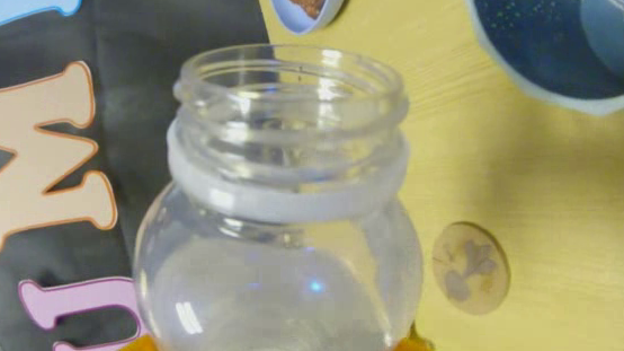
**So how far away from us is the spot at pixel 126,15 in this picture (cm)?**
60.5 centimetres

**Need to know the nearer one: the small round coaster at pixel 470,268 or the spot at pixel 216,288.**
The spot at pixel 216,288

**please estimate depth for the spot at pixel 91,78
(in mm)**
591 millimetres

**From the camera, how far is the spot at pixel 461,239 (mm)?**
302 millimetres

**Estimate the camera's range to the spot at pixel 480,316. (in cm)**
28.7 centimetres

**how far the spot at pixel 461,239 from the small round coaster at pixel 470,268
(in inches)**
1.2 inches

